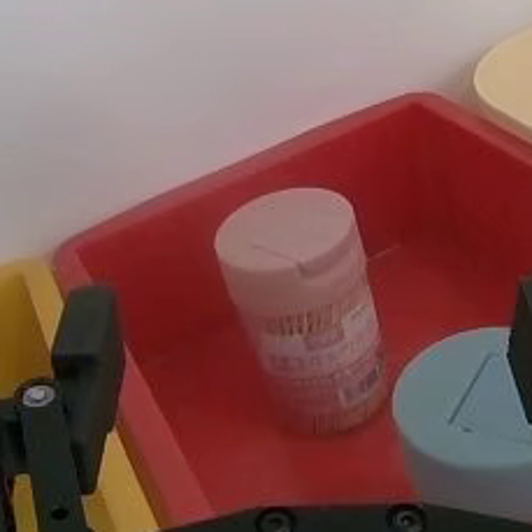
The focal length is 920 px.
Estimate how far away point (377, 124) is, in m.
0.407
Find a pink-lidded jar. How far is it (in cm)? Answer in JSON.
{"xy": [289, 252], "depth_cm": 30.8}
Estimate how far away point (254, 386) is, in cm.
37.6
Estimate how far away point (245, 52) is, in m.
0.382
